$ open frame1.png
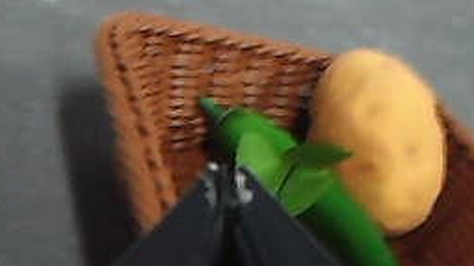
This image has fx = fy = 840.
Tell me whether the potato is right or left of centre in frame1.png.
right
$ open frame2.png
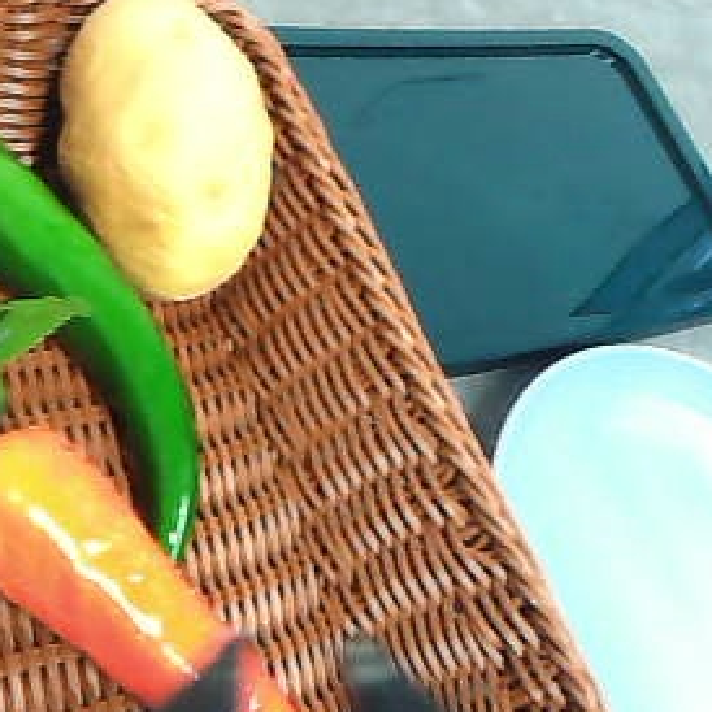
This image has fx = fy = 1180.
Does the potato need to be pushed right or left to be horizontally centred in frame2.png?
right
